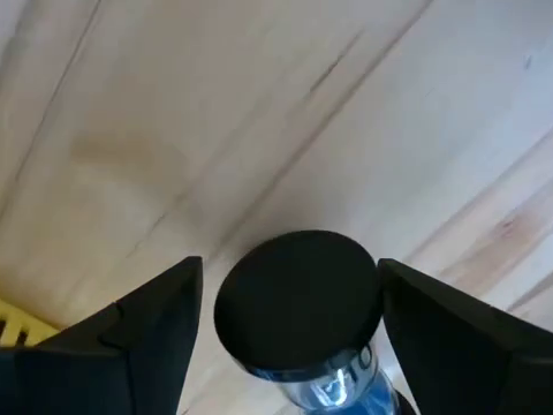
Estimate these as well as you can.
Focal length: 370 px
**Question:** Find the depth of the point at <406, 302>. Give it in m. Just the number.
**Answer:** 0.090

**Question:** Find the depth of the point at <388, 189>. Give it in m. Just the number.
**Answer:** 0.121

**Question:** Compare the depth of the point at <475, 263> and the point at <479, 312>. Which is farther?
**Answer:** point at <475, 263>

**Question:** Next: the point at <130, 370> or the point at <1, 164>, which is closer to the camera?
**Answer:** point at <130, 370>

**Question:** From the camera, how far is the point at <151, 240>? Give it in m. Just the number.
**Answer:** 0.112

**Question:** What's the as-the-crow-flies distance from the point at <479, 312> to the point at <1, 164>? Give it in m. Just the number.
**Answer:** 0.114

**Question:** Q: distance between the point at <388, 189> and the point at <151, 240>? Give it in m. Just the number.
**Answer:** 0.076

